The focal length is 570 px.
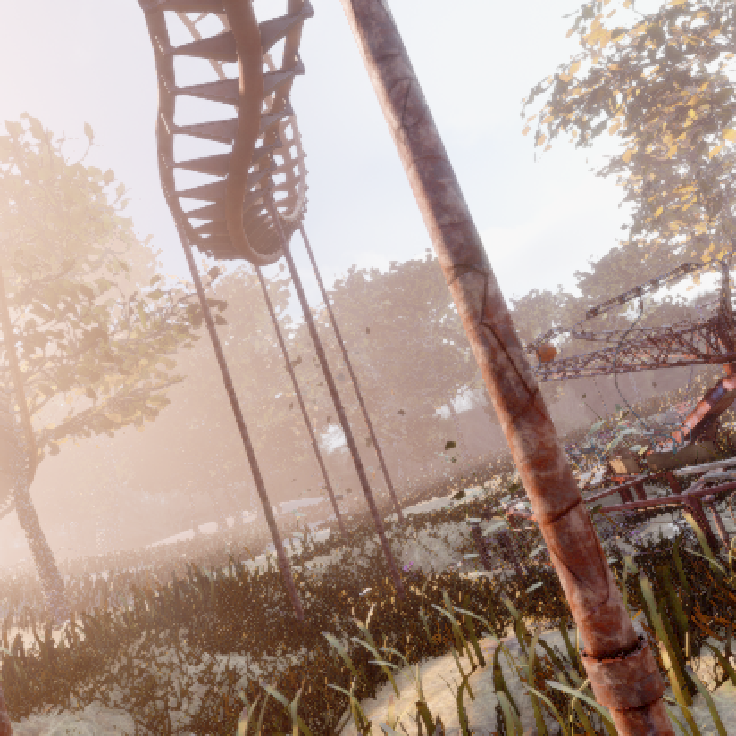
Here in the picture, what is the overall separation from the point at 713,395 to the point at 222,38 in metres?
13.0

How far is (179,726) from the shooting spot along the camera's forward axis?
837 centimetres

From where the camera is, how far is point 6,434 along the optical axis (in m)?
20.1

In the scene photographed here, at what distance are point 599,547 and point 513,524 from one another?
13.1m

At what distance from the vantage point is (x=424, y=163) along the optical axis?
1.99 meters

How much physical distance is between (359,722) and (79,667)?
18.8ft

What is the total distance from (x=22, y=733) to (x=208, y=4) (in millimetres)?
10028

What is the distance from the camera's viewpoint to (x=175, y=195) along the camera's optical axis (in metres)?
11.4

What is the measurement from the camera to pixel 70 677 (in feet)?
28.1

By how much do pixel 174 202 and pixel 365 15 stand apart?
37.0ft

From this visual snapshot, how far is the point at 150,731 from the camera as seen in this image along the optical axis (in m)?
8.35

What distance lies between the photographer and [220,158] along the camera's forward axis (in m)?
10.8

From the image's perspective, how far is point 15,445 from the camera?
2157cm

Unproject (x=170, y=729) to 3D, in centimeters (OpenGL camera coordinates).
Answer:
(-286, -527, -799)

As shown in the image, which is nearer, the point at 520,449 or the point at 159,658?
the point at 520,449

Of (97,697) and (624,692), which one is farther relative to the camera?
(97,697)

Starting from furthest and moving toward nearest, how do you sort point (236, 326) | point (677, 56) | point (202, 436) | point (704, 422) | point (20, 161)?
point (236, 326), point (202, 436), point (677, 56), point (20, 161), point (704, 422)

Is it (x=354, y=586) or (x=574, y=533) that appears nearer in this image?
(x=574, y=533)

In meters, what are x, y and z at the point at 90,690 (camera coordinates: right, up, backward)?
(-4.25, -4.95, -8.45)

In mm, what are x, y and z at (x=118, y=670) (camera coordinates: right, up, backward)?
(-4107, -5009, -9129)

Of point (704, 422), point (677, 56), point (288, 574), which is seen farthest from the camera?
point (677, 56)

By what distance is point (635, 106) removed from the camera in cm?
3538

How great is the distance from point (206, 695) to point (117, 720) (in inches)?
52.9
